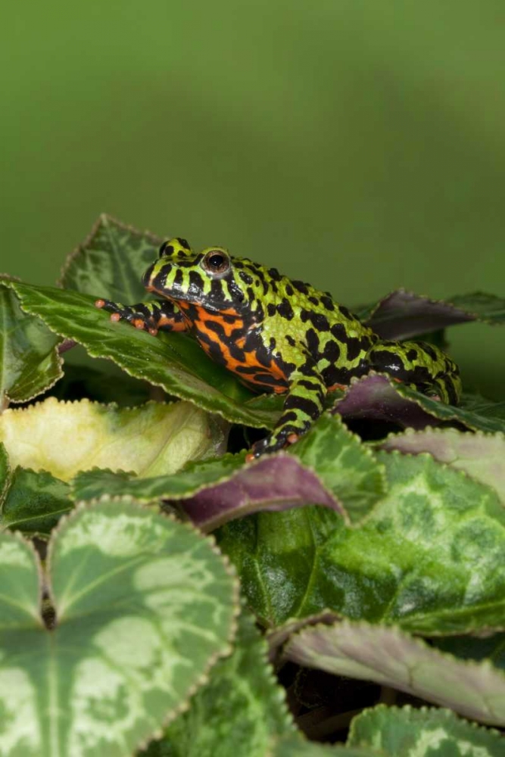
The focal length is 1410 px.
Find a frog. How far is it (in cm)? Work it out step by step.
Location: (277, 334)
Edge pixels: (98, 300), (456, 403)
Size in the image = √((456 − 98)² + (403 − 300)²) = 373 px
True size ≈ 5.0 cm
Depth = focal length × true size / size in the image = 1410 × 5.0 / 373 = 18.9 cm
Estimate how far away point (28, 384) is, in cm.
16.1
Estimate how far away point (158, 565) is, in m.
0.12
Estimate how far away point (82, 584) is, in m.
0.12
